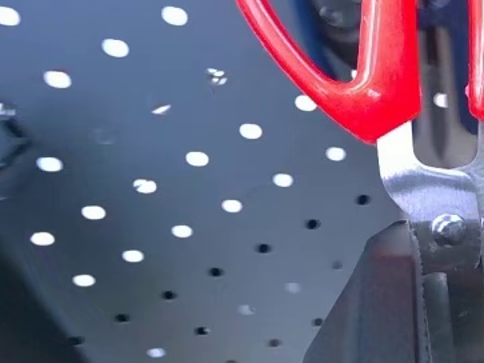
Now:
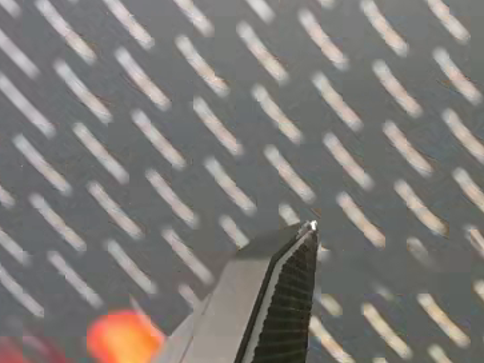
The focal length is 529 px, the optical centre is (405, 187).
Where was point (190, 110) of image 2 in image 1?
out of view
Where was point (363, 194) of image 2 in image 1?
out of view
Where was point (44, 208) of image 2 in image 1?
out of view
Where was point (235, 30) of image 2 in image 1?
out of view
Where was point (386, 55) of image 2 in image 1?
out of view
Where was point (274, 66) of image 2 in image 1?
out of view
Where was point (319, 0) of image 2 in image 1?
out of view
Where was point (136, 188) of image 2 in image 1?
out of view
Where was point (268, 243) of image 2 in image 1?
on the gripper
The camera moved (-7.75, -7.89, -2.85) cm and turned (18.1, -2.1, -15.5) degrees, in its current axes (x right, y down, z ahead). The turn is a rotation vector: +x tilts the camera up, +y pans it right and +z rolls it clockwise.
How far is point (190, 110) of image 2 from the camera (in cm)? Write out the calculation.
Same point in image 1: out of view, so can't triangulate
Depth by eye ≈ 19.9 cm
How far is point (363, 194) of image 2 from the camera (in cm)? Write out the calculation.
Same point in image 1: out of view, so can't triangulate
Depth by eye ≈ 19.9 cm
